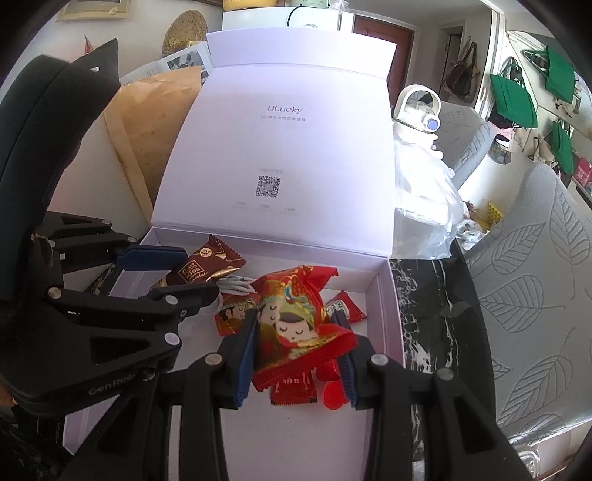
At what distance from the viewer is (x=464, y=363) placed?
17.1cm

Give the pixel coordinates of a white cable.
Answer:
(235, 283)

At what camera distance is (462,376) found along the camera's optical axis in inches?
6.37

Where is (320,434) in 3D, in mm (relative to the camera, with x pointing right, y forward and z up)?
(20, 133, -136)

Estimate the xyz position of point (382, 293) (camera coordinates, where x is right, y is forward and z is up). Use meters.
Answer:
(0.073, 0.179, -0.032)

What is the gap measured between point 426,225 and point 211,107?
0.839 ft

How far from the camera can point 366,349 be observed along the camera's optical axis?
0.284 ft

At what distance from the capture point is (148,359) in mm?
65

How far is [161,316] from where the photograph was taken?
0.090 m

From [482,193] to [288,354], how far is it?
7.403ft

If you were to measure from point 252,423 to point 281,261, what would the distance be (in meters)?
0.140

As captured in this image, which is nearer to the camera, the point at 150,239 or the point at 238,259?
the point at 238,259

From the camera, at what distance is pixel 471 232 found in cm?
140.2

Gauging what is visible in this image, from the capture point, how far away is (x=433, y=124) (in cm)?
28.3

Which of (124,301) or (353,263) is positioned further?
(353,263)

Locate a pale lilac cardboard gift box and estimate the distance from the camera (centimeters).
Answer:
[385, 307], 16.8 centimeters

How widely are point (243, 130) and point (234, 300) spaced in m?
0.159

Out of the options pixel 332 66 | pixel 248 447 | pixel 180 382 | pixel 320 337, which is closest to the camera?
pixel 180 382

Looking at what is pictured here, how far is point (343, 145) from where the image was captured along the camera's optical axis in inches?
7.44
